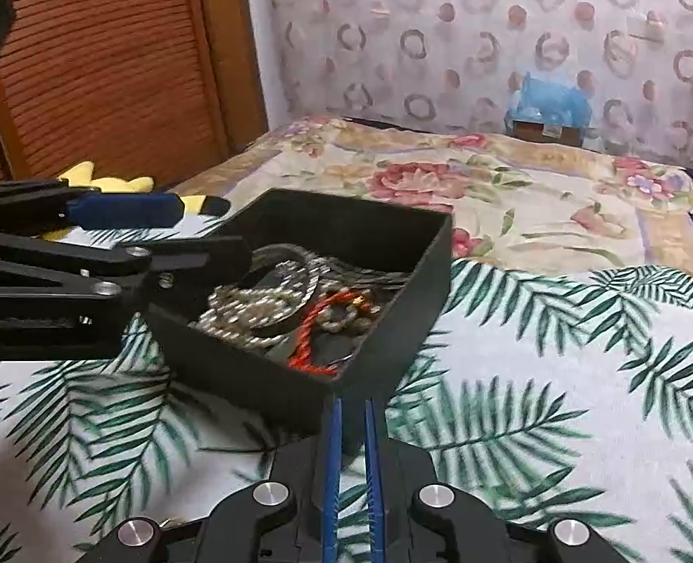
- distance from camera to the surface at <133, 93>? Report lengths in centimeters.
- About 102.1cm.
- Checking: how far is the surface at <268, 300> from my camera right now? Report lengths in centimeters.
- Looks like 23.8cm.
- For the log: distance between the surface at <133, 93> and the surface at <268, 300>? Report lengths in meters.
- Looks like 1.096m.
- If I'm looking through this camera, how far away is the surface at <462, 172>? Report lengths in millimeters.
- Roughly 1114mm from the viewpoint.
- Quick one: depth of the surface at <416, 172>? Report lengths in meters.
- The camera is 1.143m from the surface at <416, 172>.
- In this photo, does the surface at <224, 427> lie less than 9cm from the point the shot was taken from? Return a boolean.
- False
